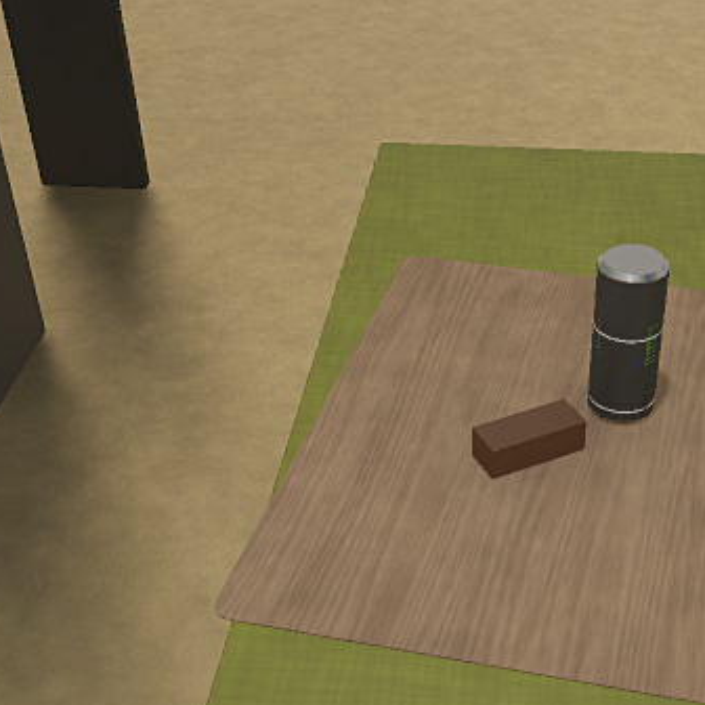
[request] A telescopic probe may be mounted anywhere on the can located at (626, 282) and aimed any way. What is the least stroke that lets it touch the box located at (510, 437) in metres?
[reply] 0.029 metres
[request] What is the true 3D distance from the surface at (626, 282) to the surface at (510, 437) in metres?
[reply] 0.141 metres
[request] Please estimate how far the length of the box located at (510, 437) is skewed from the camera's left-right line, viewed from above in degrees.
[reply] 23°
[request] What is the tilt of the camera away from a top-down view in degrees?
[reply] 56°
